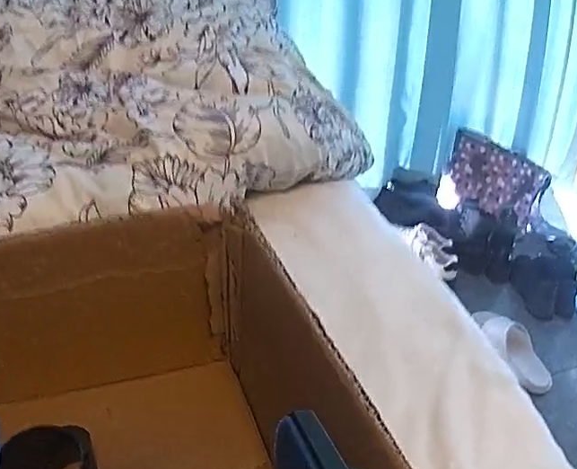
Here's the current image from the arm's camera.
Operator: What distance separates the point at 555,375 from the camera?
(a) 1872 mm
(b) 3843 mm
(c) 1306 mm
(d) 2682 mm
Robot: c
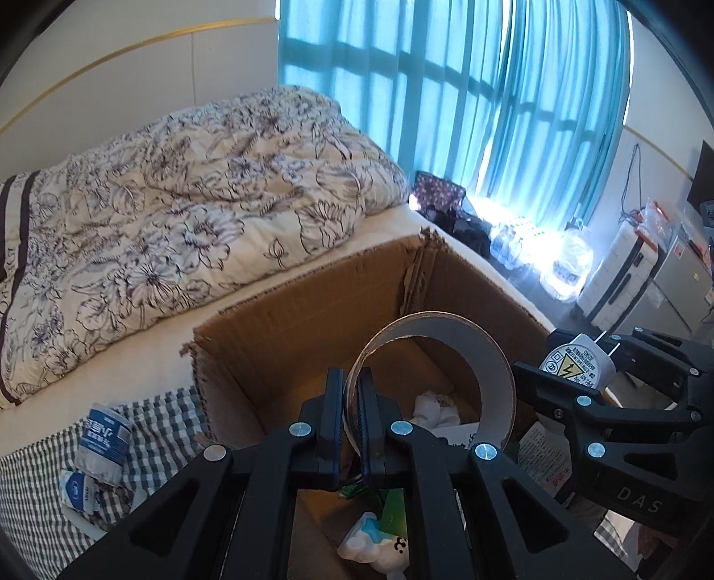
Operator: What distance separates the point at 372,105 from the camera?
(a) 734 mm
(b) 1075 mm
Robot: b
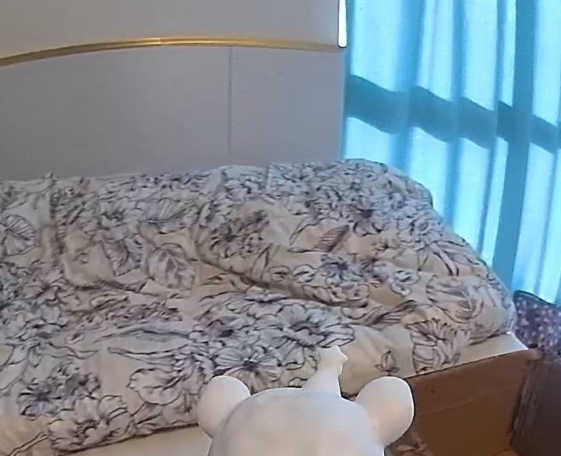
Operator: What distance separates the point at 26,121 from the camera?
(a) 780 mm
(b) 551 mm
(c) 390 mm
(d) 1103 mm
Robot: d
